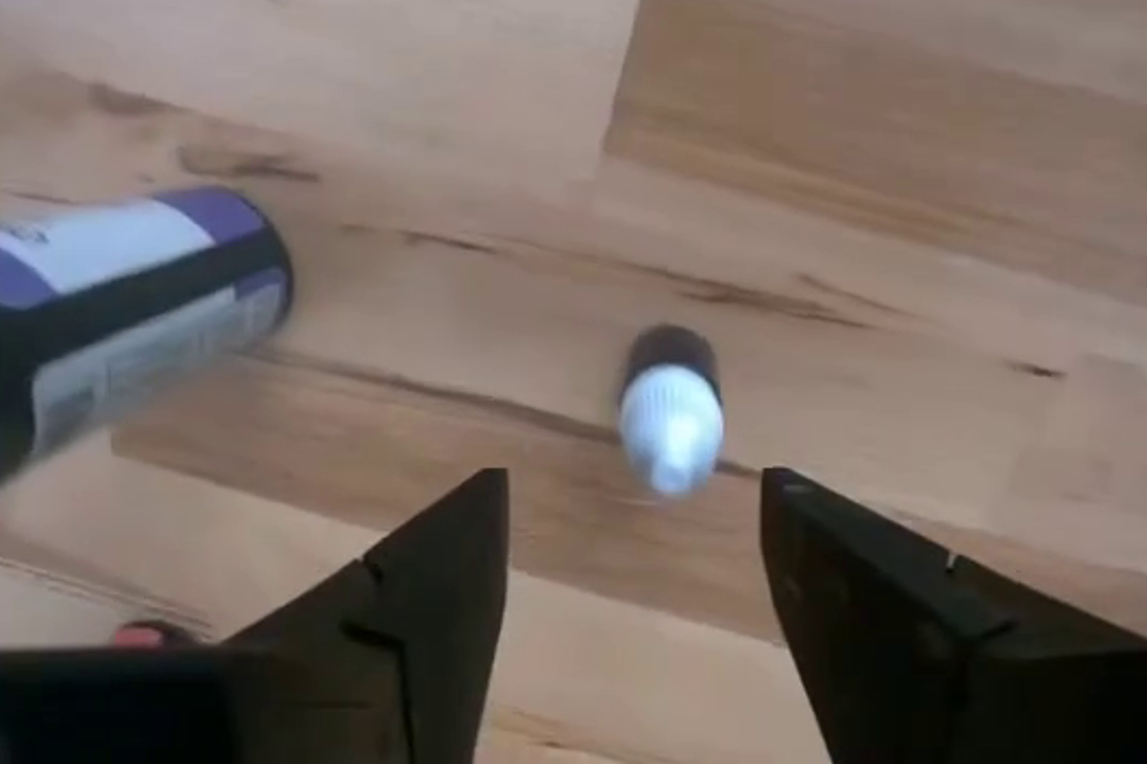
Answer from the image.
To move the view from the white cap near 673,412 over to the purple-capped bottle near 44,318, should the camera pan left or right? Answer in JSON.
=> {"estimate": "left"}
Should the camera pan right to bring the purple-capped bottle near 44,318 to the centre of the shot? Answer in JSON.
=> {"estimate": "no"}
